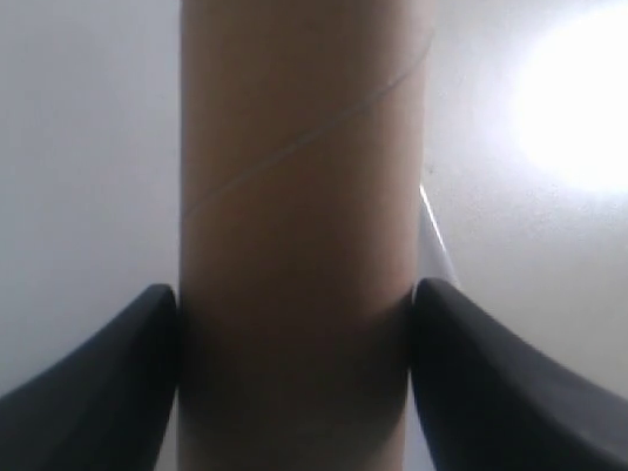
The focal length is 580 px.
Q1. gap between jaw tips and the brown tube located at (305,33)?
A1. 6.4 centimetres

